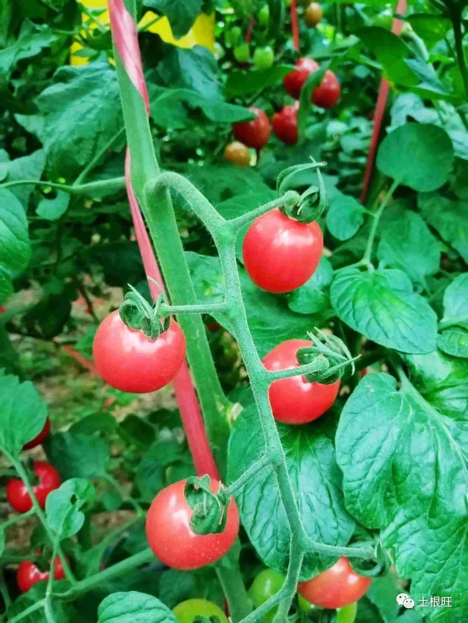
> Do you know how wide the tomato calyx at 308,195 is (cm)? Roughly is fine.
2 cm
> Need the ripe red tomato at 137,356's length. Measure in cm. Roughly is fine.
3 cm
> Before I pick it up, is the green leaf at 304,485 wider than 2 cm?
yes
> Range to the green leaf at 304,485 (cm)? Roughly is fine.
28 cm
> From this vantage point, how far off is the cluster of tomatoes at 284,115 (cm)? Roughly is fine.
49 cm
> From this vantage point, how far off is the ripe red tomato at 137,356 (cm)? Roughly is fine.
24 cm
